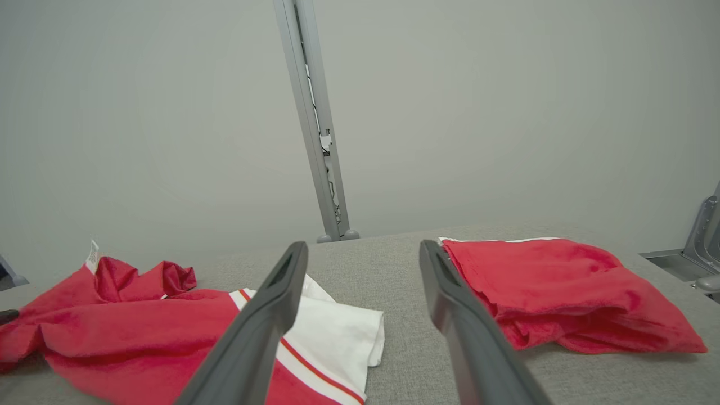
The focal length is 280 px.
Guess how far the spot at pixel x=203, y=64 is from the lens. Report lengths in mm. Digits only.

571

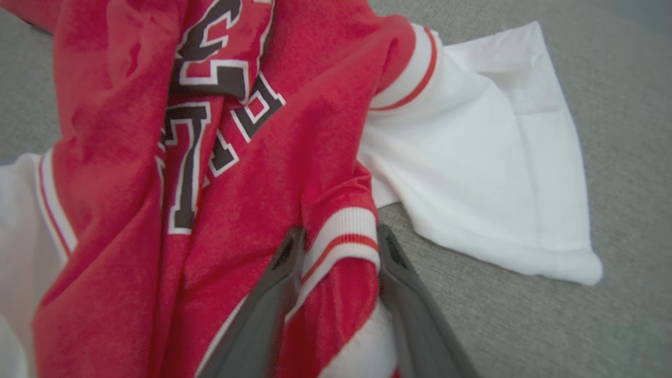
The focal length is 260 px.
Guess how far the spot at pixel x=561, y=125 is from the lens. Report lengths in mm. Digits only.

122

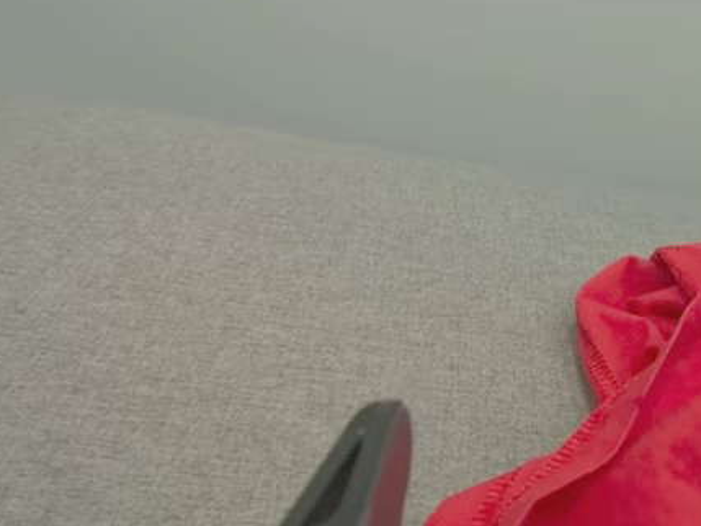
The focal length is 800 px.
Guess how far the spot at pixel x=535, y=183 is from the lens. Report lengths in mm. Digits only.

391

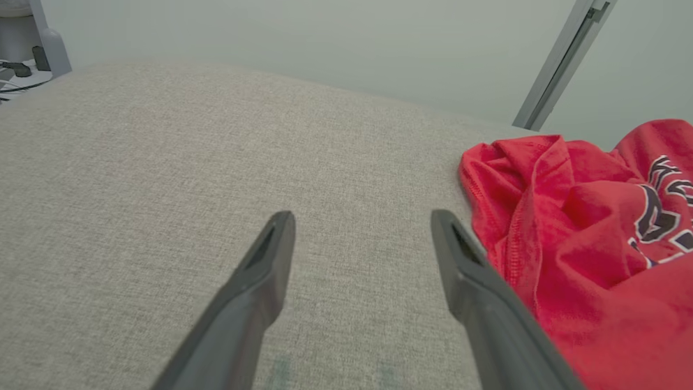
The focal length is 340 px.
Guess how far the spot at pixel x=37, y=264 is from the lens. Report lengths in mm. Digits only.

171

